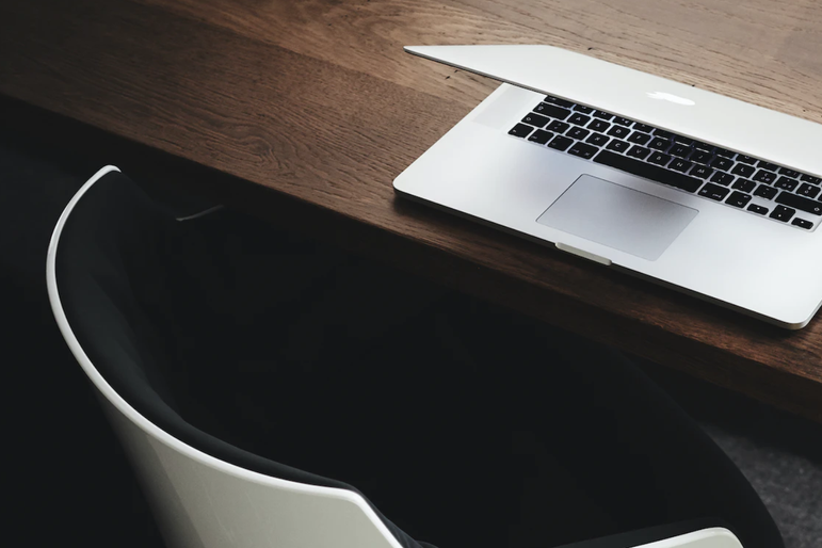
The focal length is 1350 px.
[INFO] camera depth of the laptop lid: 1.030m.
[INFO] the trackpad distance from lens: 1.072m.
[INFO] the black keyboard key @ (648, 171) depth estimate: 1.111m.
[INFO] camera range to the laptop @ (659, 179): 1.104m.
[INFO] the laptop lid @ (677, 107) ↔ the laptop @ (659, 179) distance: 0.090m.
